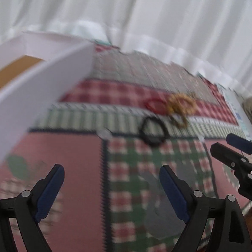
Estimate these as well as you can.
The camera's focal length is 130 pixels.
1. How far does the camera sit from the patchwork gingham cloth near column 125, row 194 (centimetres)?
Approx. 18.1 centimetres.
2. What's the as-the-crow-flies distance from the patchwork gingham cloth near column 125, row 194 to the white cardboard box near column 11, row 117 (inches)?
Approx. 8.2 inches.
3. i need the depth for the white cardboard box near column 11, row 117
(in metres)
Approx. 0.141 metres.
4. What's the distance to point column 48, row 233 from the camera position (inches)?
Approx. 4.3 inches.
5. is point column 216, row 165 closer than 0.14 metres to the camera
No.
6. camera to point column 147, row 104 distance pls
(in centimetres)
Approx. 31.6 centimetres.
